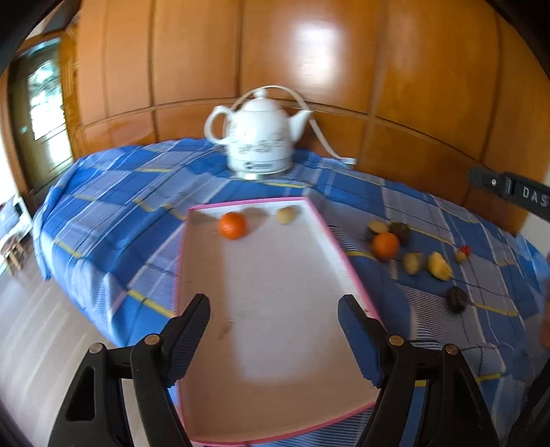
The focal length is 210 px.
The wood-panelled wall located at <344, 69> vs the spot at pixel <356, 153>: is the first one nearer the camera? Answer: yes
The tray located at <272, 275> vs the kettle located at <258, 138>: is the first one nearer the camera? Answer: yes
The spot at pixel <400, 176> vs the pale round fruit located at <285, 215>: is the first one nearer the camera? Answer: no
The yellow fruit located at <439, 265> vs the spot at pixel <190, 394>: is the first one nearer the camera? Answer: no
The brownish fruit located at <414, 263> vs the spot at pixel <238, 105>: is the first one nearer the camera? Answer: yes
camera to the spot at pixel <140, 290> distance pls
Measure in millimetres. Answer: around 220 mm
